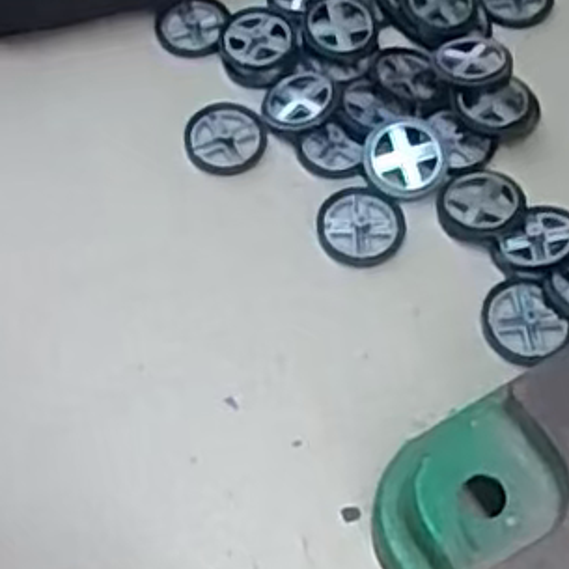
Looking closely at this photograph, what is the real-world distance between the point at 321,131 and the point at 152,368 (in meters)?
0.099

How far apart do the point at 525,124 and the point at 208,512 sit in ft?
0.529

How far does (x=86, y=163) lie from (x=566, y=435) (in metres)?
0.179

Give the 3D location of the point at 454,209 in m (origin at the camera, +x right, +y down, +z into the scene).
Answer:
(0.054, -0.024, 0.364)

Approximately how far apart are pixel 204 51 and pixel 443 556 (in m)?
0.195

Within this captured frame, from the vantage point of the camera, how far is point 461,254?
14.14 inches

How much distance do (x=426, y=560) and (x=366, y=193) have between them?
12.1cm

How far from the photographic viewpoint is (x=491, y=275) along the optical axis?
0.354m

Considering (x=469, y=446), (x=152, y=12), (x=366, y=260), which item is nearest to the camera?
(x=469, y=446)

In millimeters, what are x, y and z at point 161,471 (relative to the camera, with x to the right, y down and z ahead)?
(-35, 52, 326)

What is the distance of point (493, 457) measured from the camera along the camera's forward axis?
29.8cm

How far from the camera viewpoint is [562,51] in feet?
1.333

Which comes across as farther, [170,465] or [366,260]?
[366,260]

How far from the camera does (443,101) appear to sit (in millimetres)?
383

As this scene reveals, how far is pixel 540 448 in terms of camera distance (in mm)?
295

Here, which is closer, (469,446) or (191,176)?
(469,446)

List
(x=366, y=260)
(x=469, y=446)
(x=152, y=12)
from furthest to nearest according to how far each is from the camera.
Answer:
(x=152, y=12)
(x=366, y=260)
(x=469, y=446)

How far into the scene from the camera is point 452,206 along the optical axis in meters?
0.365

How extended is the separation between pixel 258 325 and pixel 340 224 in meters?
0.043

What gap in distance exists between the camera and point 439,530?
294mm

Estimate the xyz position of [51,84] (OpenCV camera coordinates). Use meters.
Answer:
(-0.082, -0.070, 0.389)

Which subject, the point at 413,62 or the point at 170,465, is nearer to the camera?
the point at 170,465

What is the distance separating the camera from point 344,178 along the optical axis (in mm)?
373
